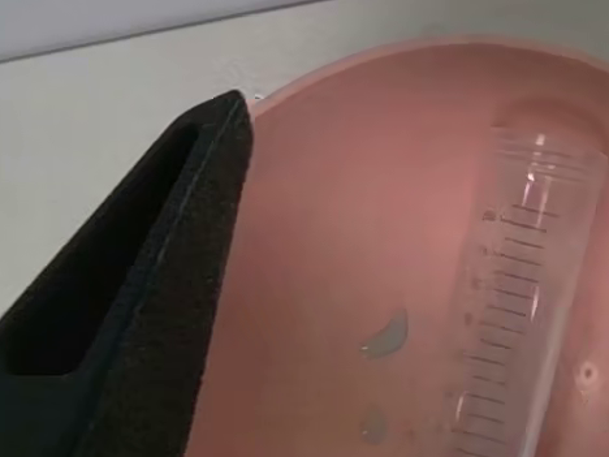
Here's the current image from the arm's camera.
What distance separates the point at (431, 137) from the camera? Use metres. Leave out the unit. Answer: 0.22
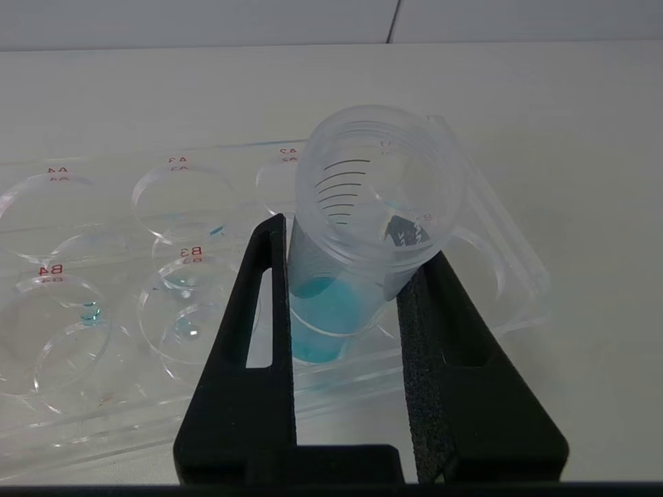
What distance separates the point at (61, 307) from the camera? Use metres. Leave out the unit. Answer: 0.18
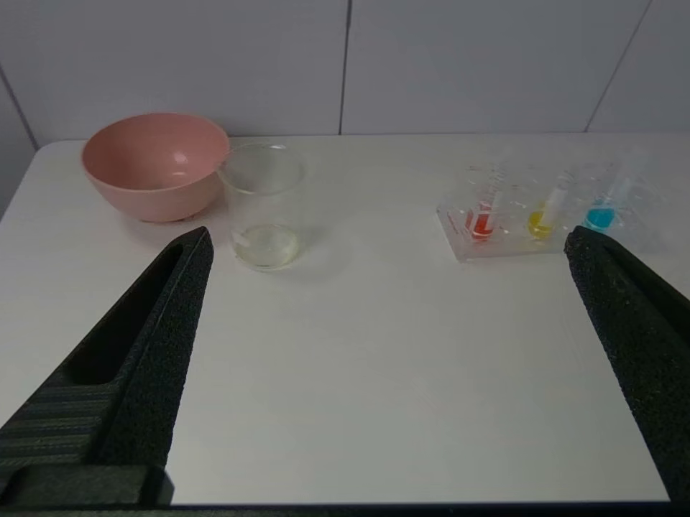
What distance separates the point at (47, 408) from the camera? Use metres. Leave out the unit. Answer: 0.07
